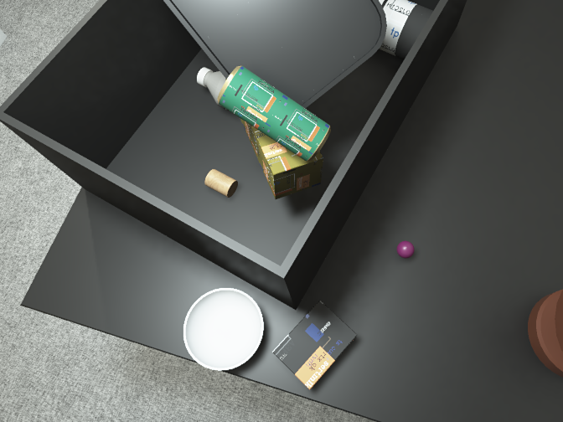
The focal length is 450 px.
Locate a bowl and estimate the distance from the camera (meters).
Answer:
(223, 329), 0.651 meters

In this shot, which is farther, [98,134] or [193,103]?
[193,103]

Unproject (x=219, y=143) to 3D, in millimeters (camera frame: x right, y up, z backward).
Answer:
(-104, 114, -762)

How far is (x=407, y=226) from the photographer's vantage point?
2.249 feet

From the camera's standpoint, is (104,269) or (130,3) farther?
(104,269)

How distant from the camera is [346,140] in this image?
745 millimetres

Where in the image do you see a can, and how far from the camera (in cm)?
[273,113], 52.0 cm

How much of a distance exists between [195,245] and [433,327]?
0.356 m

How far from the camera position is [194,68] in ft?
2.698

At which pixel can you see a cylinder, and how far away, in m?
[221,182], 0.703 m

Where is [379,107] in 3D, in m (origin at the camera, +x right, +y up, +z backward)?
(0.114, 0.120, -0.512)

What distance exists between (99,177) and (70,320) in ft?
0.876

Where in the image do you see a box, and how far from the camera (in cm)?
(314, 344), 61.0 cm

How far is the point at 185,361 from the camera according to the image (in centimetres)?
137.6

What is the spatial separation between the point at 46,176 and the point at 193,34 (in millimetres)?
1307

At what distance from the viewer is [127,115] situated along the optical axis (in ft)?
2.451

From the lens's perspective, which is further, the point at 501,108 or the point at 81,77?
the point at 501,108

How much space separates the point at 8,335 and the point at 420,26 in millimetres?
1473

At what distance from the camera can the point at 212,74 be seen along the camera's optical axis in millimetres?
753

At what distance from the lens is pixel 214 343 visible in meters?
0.645

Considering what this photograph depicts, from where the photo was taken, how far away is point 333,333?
613mm
